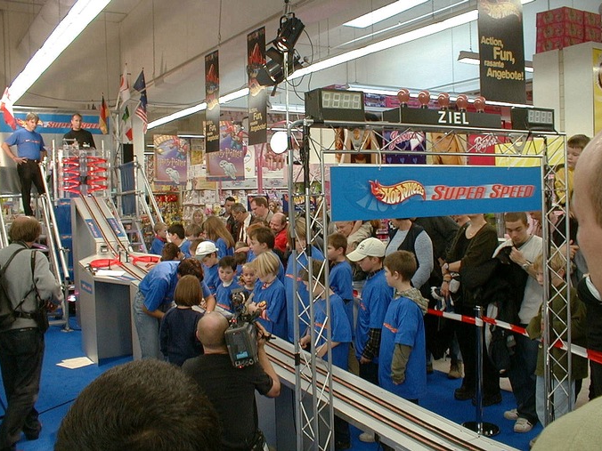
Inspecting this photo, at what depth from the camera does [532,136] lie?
4711 millimetres

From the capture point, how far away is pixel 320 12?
28.8 feet

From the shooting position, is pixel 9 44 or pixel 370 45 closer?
pixel 370 45

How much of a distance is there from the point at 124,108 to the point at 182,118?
7.50 m

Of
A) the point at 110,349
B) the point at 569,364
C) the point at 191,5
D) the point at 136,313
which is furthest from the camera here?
the point at 191,5

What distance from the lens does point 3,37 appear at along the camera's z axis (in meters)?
14.3

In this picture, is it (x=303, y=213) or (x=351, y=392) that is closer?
(x=351, y=392)

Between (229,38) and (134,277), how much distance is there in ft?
19.0

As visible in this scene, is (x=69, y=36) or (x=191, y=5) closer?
(x=69, y=36)

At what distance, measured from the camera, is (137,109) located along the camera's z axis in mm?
12549

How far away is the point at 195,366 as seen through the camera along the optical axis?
10.2 feet

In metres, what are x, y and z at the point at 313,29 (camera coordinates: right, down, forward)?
(0.25, -3.73, 11.08)

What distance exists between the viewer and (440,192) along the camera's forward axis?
161 inches

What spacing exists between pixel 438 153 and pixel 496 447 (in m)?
2.01

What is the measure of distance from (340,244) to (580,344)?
2128 mm

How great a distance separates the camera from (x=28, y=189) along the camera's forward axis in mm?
9956

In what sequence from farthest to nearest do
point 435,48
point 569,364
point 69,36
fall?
point 435,48
point 69,36
point 569,364

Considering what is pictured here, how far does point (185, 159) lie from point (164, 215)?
2785 millimetres

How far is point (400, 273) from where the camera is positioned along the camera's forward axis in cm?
435

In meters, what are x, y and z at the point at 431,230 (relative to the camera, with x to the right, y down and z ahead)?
(1.45, 0.06, 6.49)

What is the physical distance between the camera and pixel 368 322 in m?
4.96

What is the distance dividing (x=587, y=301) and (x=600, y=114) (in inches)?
173

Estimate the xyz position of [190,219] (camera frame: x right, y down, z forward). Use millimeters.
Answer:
(-3070, -173, 16091)
